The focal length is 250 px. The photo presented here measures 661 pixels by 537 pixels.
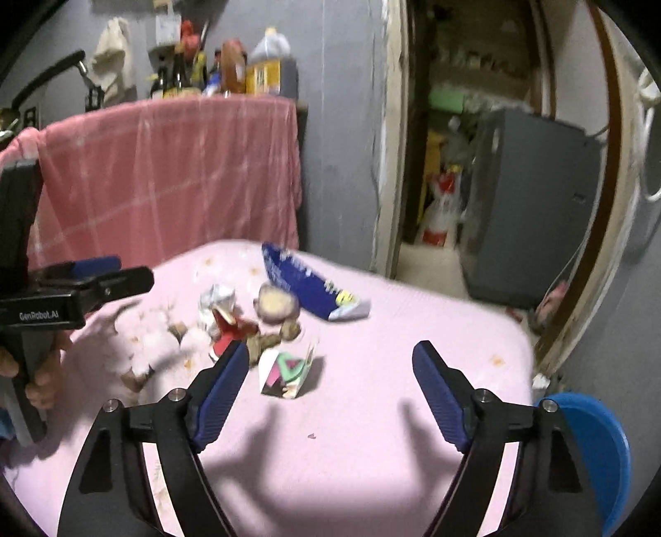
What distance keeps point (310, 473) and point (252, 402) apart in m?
0.065

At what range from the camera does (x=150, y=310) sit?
8.68 inches

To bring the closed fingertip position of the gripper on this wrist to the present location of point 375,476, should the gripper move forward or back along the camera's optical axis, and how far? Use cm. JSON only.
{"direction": "back", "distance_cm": 1.9}

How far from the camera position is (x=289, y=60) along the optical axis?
475 mm

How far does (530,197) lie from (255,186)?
95.1 cm

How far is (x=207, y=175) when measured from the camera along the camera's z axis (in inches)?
14.71

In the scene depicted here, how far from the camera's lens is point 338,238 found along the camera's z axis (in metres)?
0.747

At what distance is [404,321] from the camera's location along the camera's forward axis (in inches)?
9.10

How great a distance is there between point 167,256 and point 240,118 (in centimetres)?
28.0

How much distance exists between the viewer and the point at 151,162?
0.884ft

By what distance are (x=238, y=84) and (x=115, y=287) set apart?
24.91 inches

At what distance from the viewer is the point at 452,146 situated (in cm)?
126.4

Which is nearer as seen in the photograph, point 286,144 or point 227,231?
point 227,231

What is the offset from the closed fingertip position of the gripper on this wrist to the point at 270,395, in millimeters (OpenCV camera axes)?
(-42, 48, 33)

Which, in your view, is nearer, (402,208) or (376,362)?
(376,362)

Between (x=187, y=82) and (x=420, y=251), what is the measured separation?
4.660 feet

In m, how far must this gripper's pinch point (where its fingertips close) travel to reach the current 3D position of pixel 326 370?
0.066

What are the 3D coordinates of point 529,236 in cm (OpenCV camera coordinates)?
(80.8, -15.8, 77.2)

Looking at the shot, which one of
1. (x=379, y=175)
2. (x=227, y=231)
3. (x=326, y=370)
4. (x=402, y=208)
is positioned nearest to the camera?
(x=326, y=370)

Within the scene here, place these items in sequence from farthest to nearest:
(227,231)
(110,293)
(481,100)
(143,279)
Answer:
(481,100), (227,231), (143,279), (110,293)

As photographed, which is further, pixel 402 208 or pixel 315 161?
pixel 402 208

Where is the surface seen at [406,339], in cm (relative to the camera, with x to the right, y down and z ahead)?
(6.8, 5.6, 20.9)

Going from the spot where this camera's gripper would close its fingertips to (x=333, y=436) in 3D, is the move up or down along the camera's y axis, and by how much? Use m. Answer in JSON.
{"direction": "down", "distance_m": 0.064}

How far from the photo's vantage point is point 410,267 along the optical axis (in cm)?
129.8

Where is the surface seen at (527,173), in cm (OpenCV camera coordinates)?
(73.9, -37.7, 66.8)

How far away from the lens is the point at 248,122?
41.0 centimetres

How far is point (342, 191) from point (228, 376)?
2.107 ft
